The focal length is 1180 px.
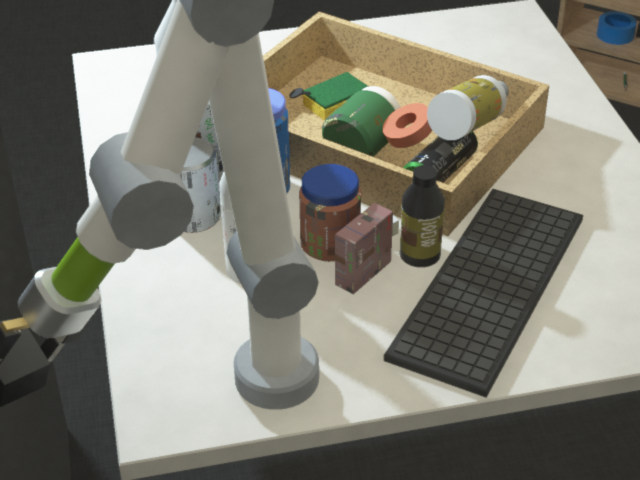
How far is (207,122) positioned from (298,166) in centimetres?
16.4

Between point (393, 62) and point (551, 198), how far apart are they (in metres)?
0.366

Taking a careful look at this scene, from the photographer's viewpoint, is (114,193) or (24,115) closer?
(114,193)

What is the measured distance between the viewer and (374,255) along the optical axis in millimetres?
1491

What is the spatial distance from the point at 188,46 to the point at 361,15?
2.885 meters

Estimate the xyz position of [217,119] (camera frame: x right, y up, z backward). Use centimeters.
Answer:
(-9.6, 11.3, -111.0)

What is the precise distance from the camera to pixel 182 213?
105.0cm

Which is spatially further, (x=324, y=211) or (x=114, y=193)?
(x=324, y=211)

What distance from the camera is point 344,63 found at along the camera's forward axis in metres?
1.902

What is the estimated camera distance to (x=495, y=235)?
5.085 feet

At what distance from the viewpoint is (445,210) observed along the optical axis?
155.1 cm

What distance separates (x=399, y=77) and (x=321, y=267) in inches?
17.80

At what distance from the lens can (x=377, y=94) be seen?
1.681m

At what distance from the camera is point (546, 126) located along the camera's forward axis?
5.802ft

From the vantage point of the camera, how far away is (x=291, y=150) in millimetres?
1652

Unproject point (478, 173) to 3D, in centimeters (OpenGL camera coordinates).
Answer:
(21.3, 8.9, -159.0)

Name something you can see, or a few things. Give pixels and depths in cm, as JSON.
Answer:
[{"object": "box", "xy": [363, 248], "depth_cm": 145.9}, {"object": "jar", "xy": [326, 207], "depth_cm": 147.8}]

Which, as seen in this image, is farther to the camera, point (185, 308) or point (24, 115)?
point (24, 115)
